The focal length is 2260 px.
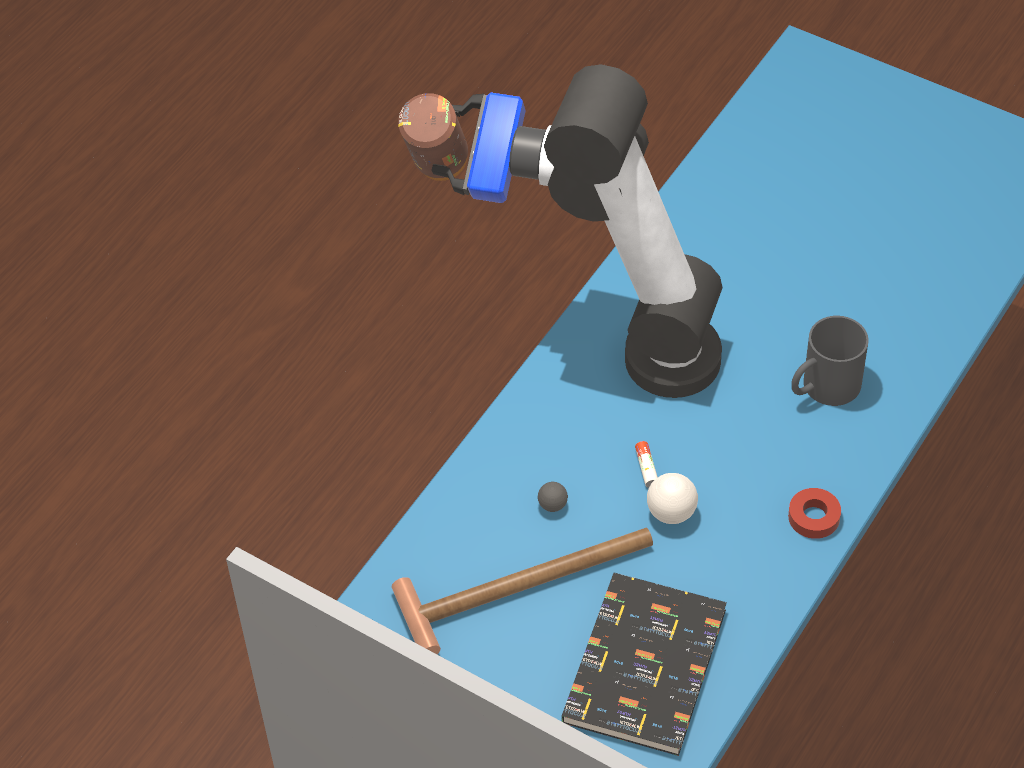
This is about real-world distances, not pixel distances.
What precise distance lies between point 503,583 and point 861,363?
1.883ft

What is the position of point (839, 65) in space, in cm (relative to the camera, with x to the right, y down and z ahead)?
(50.4, -49.1, 348.1)

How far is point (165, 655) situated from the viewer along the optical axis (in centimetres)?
381.5

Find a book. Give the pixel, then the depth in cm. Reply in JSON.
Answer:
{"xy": [644, 663], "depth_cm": 282.2}

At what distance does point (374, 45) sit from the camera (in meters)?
4.702

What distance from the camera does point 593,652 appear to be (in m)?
2.833

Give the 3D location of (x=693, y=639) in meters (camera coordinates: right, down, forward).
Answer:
(0.228, 0.321, 2.841)

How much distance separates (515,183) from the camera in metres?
4.454

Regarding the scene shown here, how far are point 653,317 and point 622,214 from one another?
0.176 metres

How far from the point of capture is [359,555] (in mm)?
3928

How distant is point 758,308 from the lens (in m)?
3.190

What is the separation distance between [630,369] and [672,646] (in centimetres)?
44.2

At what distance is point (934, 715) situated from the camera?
145.92 inches

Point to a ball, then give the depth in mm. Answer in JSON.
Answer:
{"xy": [552, 496], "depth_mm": 2958}

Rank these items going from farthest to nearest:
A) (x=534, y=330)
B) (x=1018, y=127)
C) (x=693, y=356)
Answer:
(x=534, y=330) > (x=1018, y=127) > (x=693, y=356)

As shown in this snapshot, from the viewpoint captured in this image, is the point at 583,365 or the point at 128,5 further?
the point at 128,5

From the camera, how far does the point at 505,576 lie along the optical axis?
114.27 inches

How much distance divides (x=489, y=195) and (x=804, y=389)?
520 mm

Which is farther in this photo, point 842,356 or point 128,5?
point 128,5
